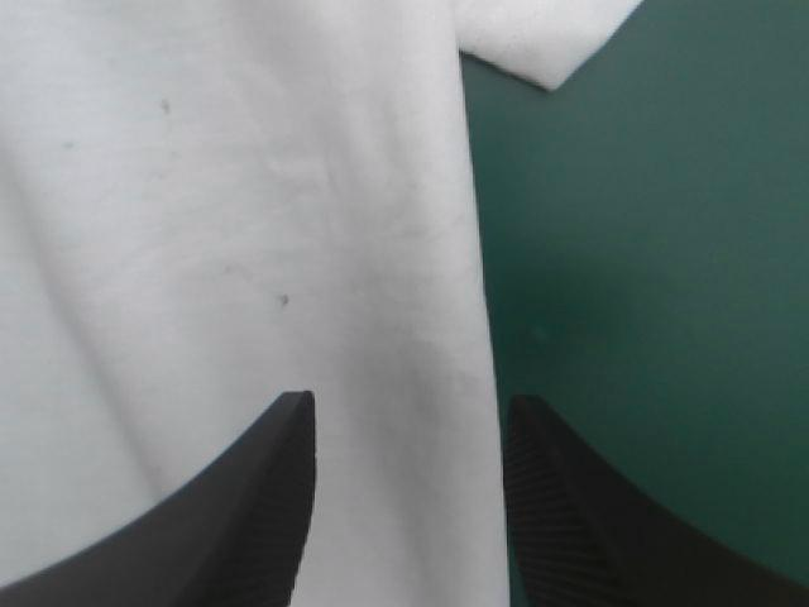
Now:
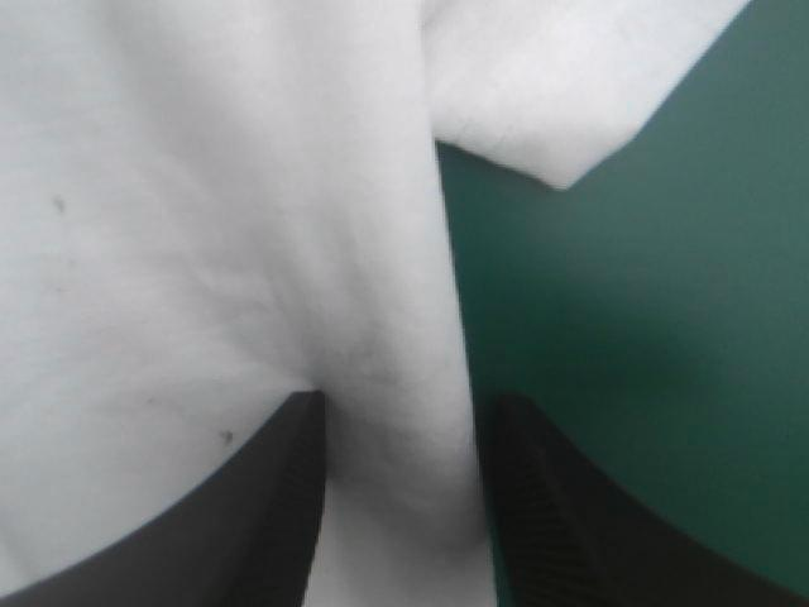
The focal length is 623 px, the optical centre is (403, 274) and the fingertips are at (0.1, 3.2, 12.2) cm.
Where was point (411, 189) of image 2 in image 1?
[440, 73]
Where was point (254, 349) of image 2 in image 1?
[309, 226]
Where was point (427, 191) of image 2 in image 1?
[452, 78]
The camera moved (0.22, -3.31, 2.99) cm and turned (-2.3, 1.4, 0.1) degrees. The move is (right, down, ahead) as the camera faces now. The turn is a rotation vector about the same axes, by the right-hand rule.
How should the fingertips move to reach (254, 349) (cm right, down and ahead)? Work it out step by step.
Match in image 1: (309, 226)
Lens distortion: small
Without the rotation = (309, 226) rotated by (2.3, -1.4, -0.1) degrees = (293, 201)
Parallax in y = 201 - 349 = -148 px
Pixels from centre = 201 - 274 = -73 px
Depth = (focal length * move down - pixels from centre * move ahead) / parallax = (623 * (-3.31) - (-73) * 2.99) / (-148) = (-2062.13 - (-218.27)) / (-148) = -1843.86 / (-148) = 12.5 cm
Right of the camera = (x - centre x) * depth / focal length = (254 - 403) * 12.5 / 623 = -3.0 cm
Down from the camera = (y - centre y) * depth / focal length = (349 - 274) * 12.5 / 623 = 1.5 cm
From the fingertips = (right, down, depth) - fingertips = (-3.0, 1.5, 12.5) - (0.1, 3.2, 12.2) = (-3.1, -1.7, 0.3) cm
Between the fingers? maybe
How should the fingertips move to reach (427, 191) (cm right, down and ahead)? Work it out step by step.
Match in image 1: (452, 78)
Lens distortion: small
Without the rotation = (452, 78) rotated by (2.3, -1.4, -0.1) degrees = (437, 50)
Parallax in y = 50 - 191 = -141 px
Pixels from centre = 50 - 274 = -224 px
Depth = (focal length * move down - pixels from centre * move ahead) / parallax = (623 * (-3.31) - (-224) * 2.99) / (-141) = (-2062.13 - (-669.76)) / (-141) = -1392.37 / (-141) = 9.9 cm
Right of the camera = (x - centre x) * depth / focal length = (427 - 403) * 9.9 / 623 = 0.4 cm
Down from the camera = (y - centre y) * depth / focal length = (191 - 274) * 9.9 / 623 = -1.3 cm
From the fingertips = (right, down, depth) - fingertips = (0.4, -1.3, 9.9) - (0.1, 3.2, 12.2) = (0.3, -4.5, -2.3) cm
Between the fingers? no
